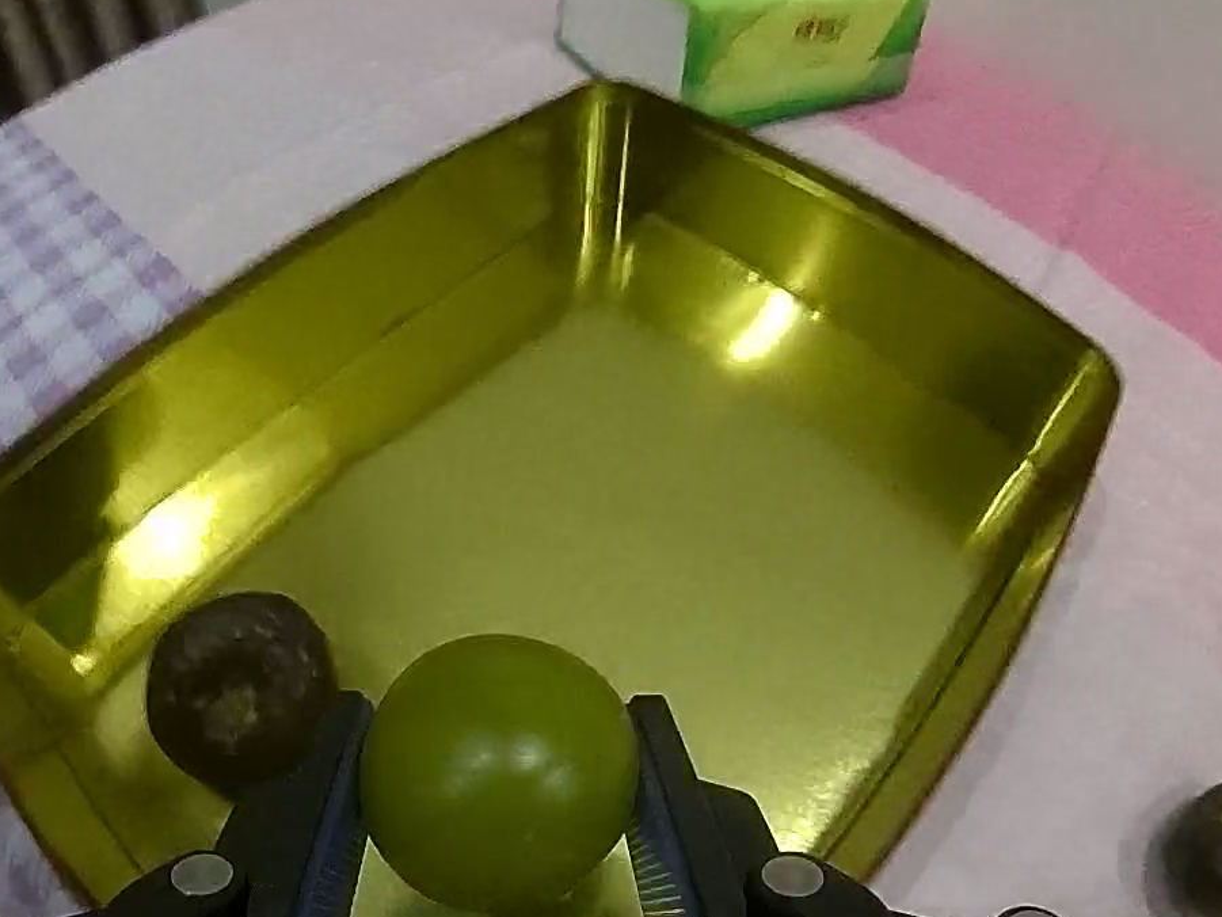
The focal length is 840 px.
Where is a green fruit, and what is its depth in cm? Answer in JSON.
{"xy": [499, 765], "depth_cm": 9.4}
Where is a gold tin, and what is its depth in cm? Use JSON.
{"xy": [620, 385], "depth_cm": 22.4}
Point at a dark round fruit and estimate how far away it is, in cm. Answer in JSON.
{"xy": [243, 680], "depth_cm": 15.3}
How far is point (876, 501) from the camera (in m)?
0.200
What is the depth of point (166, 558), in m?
0.200
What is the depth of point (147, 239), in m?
0.276
